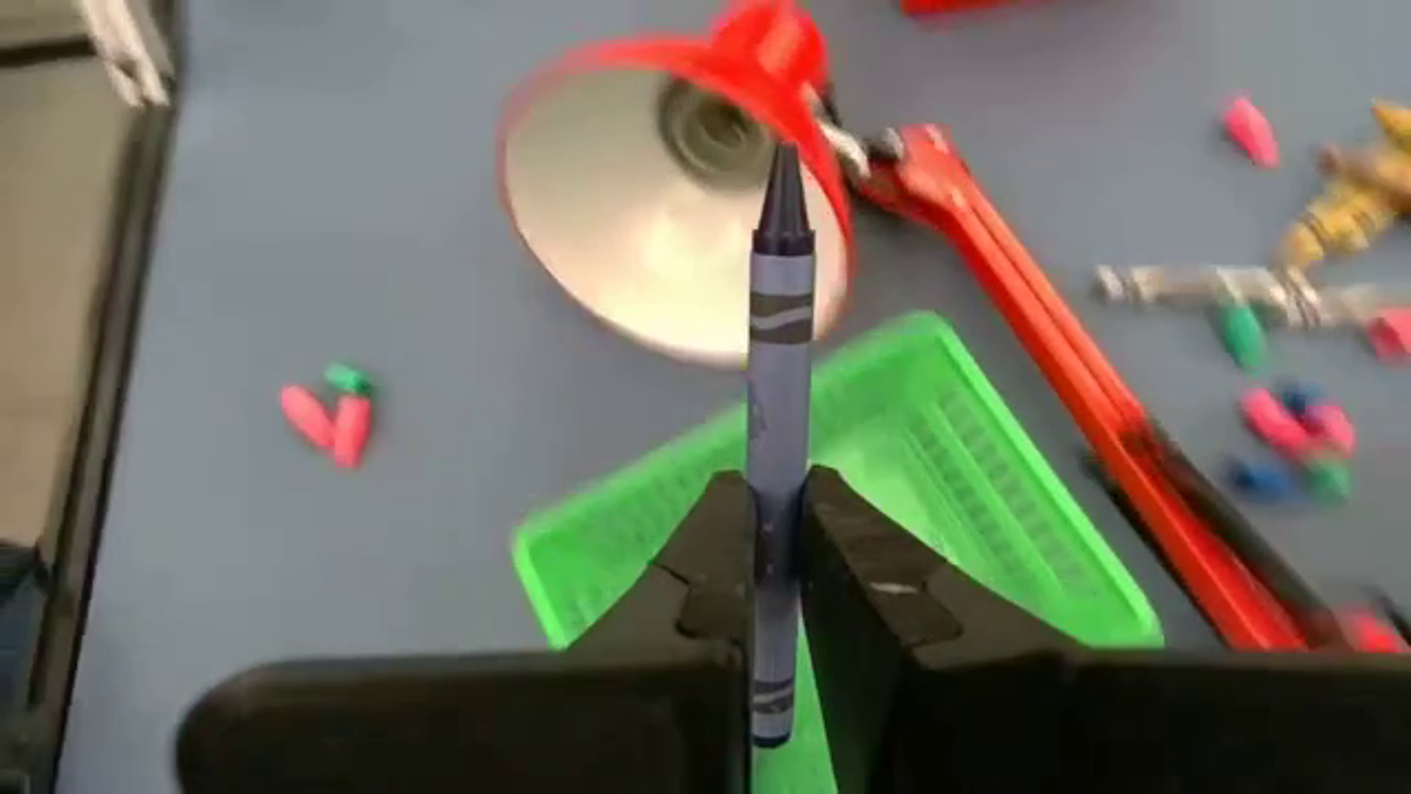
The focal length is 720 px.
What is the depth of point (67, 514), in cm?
27.9
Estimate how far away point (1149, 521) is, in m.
0.232
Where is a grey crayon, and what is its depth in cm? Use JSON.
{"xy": [781, 261], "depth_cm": 8.7}
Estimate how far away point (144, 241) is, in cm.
32.0
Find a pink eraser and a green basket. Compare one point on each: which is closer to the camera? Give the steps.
Pink eraser: pixel (1246, 124), depth ≈ 30.1 cm
Green basket: pixel (918, 433), depth ≈ 26.0 cm
Compare the depths: 26.0 < 30.1
Closer: green basket
